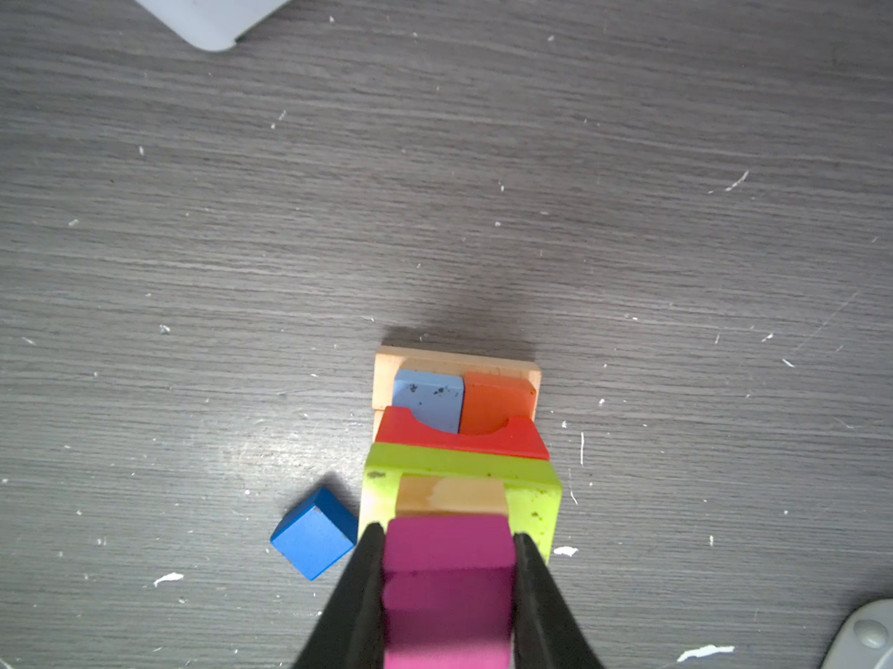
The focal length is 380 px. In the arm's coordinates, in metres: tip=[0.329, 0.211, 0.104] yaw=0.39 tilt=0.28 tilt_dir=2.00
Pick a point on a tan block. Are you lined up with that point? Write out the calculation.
Tan block: pixel (430, 495)
Where the gripper would land: (461, 550)
Error right in the image ~ -0.009 m
Error up in the image ~ 0.010 m
Image right, in the arm's axes = (cos(yaw), sin(yaw)) = (cos(0.39), sin(0.39)) = (0.925, 0.380)
Image up, in the arm's axes = (-sin(yaw), cos(yaw)) = (-0.380, 0.925)
Move = error right * image right + error up * image up = -0.009 * (0.925, 0.380) + 0.010 * (-0.380, 0.925) = (-0.012, 0.006) m
Goal = tip + move = (0.329, 0.211) + (-0.012, 0.006) = (0.317, 0.217) m
Distance to move = sqrt((-0.012)**2 + 0.006**2) = 0.013 m
Lined up (within 0.02 m)? 0.013 < 0.02, so yes
